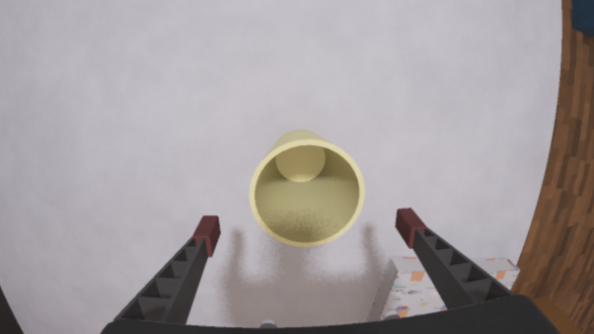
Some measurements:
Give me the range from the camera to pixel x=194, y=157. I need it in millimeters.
about 256 millimeters
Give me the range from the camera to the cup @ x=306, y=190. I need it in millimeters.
about 248 millimeters
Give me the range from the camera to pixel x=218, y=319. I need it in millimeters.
about 309 millimeters
